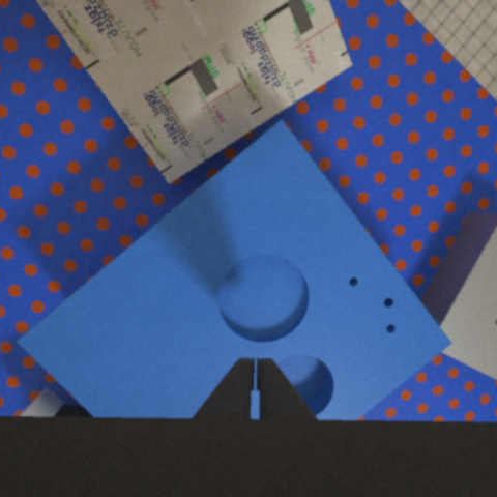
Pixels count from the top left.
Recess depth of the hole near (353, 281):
0.005 meters
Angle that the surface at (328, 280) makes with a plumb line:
90 degrees
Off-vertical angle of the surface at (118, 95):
70 degrees
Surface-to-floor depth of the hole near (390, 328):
0.005 meters
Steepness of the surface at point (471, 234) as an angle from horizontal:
90 degrees
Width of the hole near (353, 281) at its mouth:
0.004 meters
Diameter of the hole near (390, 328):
0.005 meters
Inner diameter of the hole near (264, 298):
0.045 meters
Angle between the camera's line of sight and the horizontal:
81 degrees
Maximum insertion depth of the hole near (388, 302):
0.008 meters
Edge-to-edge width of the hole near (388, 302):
0.005 meters
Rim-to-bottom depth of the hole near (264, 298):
0.006 meters
